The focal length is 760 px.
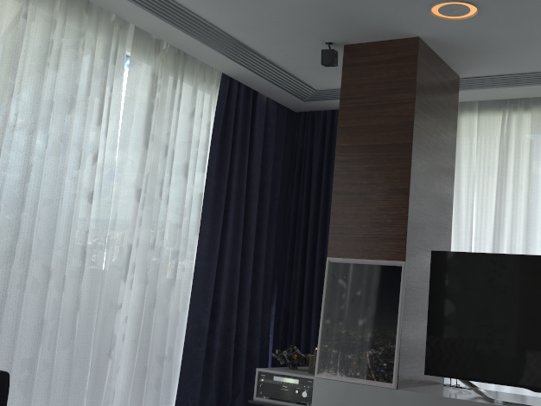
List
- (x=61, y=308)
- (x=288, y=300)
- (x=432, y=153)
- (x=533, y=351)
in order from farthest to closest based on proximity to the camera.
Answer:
1. (x=288, y=300)
2. (x=432, y=153)
3. (x=61, y=308)
4. (x=533, y=351)

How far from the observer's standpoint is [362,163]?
4605mm

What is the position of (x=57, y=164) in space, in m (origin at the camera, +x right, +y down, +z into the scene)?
(-1.21, -0.22, 4.33)

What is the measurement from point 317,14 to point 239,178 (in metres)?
1.85

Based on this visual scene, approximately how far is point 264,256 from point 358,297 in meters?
1.78

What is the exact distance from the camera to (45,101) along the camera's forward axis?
428 cm

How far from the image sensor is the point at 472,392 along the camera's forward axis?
4522 mm

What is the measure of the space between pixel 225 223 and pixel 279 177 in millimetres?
845

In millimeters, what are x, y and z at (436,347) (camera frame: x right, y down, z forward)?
(937, 811, 4350)

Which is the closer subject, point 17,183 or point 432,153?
point 17,183

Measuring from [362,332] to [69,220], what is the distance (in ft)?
5.93

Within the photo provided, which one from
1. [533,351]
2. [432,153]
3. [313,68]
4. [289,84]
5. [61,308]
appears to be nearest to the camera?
[533,351]

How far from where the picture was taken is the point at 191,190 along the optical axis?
541 cm

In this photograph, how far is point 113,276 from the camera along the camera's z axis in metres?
4.77

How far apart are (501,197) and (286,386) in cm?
219

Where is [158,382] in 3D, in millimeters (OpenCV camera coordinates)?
(-743, 1184, 5105)

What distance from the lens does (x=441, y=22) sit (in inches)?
170

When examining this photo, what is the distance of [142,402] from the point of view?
496 cm

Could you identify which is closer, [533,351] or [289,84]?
[533,351]

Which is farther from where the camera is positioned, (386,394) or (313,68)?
(313,68)

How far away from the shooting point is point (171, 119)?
515 centimetres

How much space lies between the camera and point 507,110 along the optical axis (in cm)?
575

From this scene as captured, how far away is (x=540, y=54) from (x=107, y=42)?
2.65 metres
